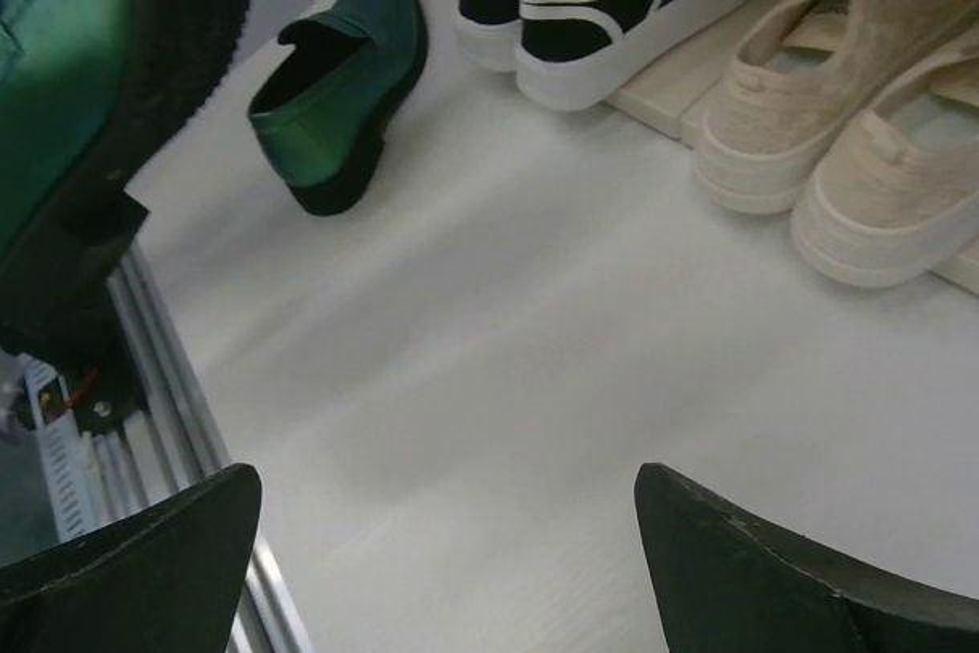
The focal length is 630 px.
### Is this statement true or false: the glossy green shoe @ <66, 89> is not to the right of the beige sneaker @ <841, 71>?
True.

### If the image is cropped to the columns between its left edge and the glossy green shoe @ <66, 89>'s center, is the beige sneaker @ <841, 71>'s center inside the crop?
No.

